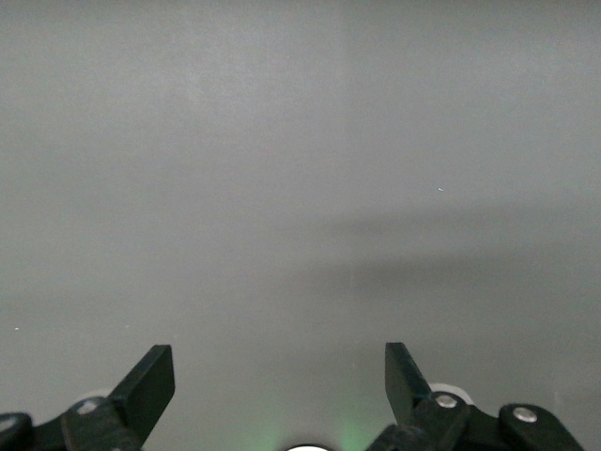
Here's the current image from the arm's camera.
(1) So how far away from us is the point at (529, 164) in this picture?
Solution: I'd say 21.1in.
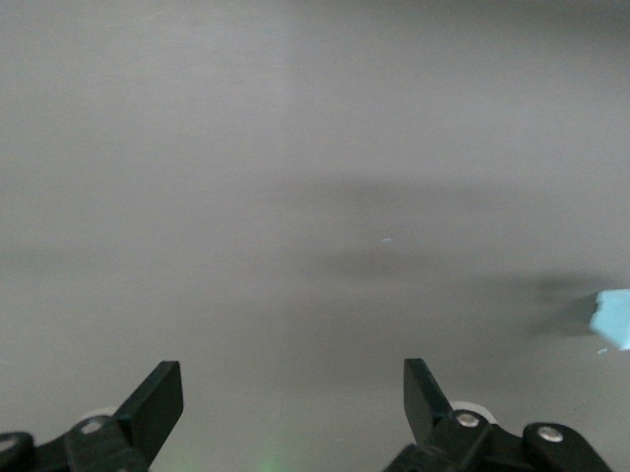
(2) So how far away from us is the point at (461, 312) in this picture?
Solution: I'd say 21.7in.
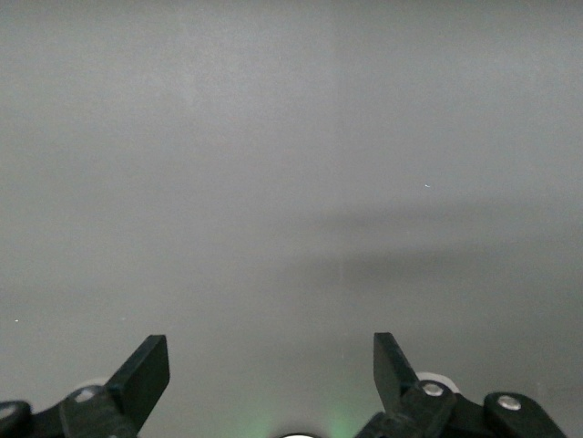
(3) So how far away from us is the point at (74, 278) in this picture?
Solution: I'd say 23.1in.
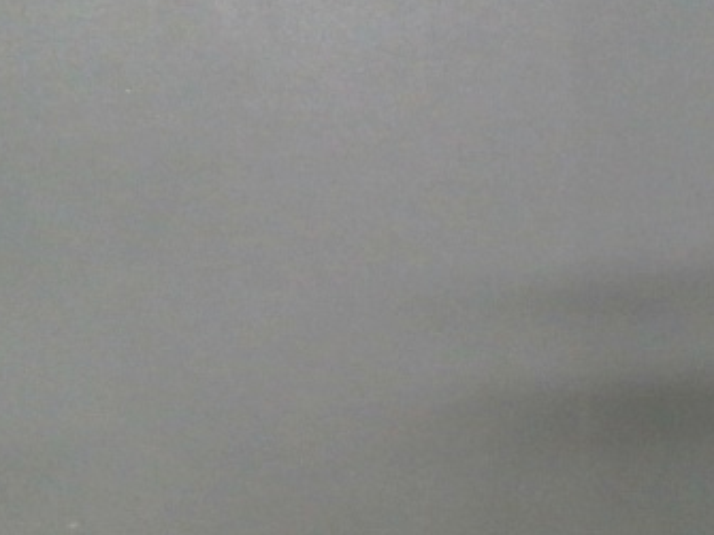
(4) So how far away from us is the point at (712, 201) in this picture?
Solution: I'd say 20.4in.
